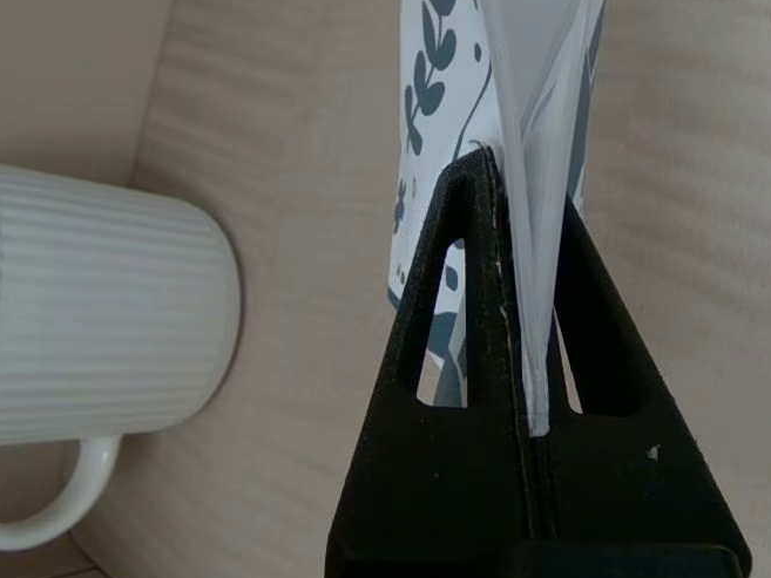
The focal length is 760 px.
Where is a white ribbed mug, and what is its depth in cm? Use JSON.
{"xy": [51, 306], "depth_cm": 23.9}
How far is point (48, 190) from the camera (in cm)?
25.5
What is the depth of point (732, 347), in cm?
18.2
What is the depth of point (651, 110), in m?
0.206
